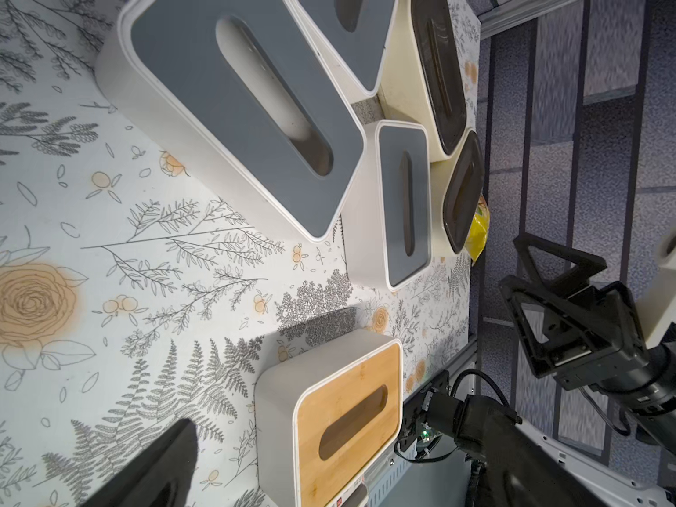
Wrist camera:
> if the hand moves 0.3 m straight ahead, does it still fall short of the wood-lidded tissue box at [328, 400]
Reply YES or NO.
NO
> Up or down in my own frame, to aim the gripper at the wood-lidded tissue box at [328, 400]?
down
